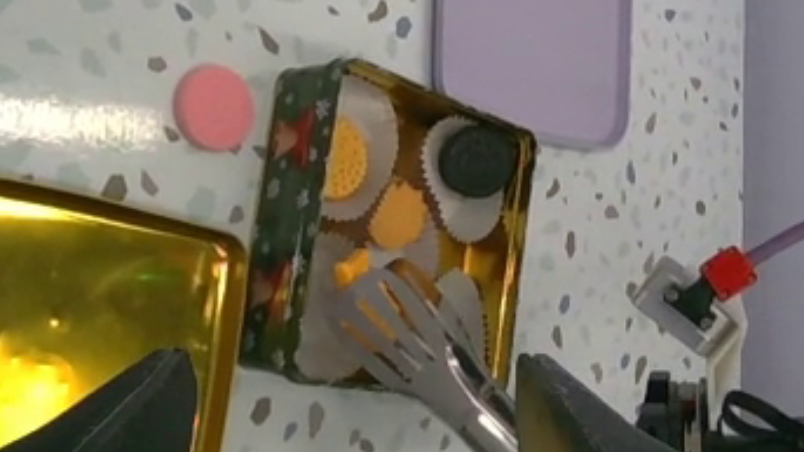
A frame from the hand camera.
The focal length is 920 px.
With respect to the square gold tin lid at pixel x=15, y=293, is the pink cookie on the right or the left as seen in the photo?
Right.
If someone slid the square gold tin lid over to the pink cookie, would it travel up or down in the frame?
Up.
